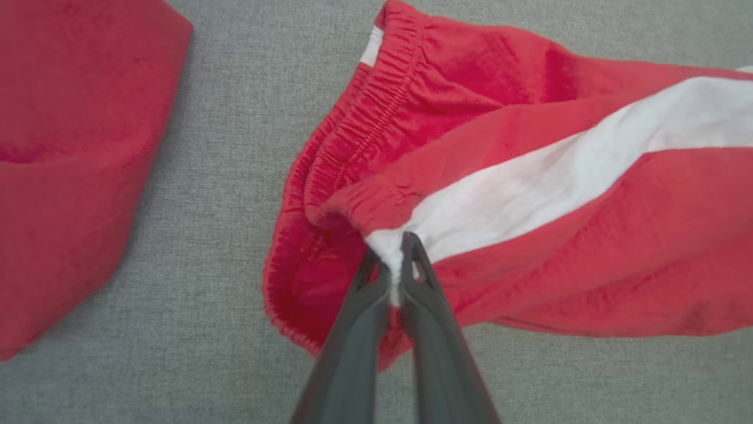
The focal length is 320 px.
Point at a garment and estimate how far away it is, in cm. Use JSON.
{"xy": [586, 177], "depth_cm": 12.2}
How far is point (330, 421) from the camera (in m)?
0.05
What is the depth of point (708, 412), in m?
0.17
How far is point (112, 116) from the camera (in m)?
0.12
